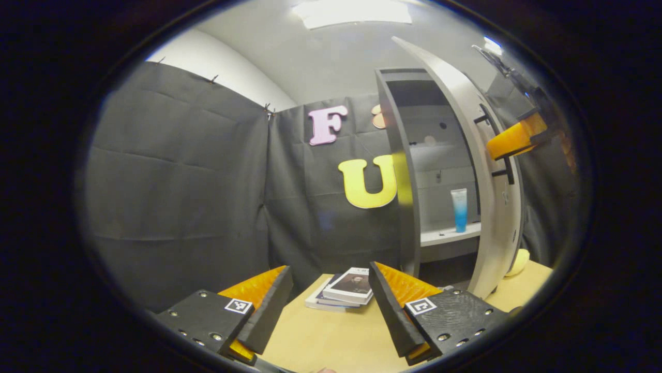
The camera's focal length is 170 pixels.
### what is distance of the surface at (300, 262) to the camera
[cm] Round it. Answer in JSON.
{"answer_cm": 103}

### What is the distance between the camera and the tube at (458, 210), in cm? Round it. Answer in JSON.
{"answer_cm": 39}

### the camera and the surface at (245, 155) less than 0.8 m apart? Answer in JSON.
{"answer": false}

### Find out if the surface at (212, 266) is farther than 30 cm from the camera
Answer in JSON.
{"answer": true}

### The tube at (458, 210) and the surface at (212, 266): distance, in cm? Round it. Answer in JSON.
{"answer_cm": 115}

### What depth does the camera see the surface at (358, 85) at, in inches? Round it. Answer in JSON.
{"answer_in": 98}

